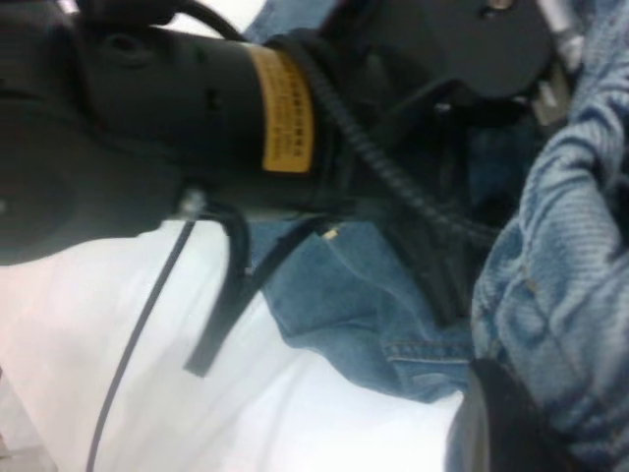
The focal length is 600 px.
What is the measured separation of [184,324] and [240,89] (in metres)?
0.318

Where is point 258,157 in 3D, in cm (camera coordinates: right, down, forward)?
(-1.5, -2.6, 18.4)

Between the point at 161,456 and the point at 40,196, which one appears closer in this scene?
the point at 40,196

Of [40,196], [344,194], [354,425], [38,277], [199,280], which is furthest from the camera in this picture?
[38,277]

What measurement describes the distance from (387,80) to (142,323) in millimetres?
369

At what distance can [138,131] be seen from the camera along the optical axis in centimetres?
15.9

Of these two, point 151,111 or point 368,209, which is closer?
point 151,111

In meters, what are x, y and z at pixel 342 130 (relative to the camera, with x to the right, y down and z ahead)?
(0.011, -0.036, 0.192)

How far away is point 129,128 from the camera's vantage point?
0.517ft

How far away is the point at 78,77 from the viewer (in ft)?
0.502

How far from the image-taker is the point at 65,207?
148mm

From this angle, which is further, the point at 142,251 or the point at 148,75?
the point at 142,251

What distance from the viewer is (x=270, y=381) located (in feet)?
1.278

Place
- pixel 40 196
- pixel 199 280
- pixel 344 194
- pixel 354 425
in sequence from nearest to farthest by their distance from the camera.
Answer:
pixel 40 196, pixel 344 194, pixel 354 425, pixel 199 280

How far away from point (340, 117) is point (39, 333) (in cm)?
55.2

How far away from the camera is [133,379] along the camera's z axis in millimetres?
505

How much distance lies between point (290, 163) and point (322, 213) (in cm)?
3.1

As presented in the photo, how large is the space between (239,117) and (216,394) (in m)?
0.292

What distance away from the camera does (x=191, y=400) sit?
0.448 meters

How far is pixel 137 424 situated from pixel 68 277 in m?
0.192

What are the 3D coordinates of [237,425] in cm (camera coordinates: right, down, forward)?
(-4.9, 12.4, 40.6)

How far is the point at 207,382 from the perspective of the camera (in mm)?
437

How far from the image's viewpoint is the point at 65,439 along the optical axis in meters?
0.570
